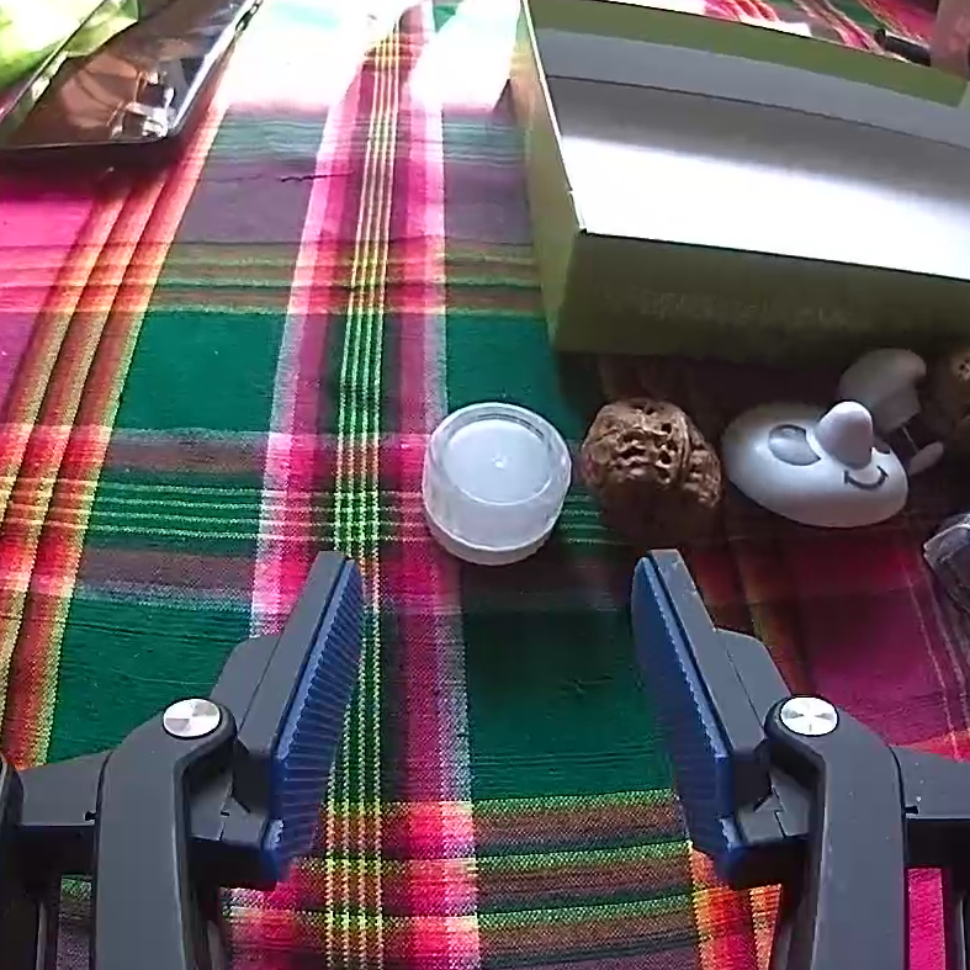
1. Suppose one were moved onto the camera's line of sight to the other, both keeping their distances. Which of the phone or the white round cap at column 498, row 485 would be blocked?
The phone.
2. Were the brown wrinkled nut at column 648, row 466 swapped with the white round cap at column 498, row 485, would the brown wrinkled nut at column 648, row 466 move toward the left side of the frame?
Yes.
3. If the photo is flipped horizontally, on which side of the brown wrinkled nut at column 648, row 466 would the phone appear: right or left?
Right.
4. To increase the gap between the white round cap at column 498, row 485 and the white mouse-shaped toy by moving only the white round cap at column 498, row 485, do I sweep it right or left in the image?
Left.
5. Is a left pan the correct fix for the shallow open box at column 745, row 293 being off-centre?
No.
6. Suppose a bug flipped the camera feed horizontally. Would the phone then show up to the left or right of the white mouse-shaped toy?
Right.
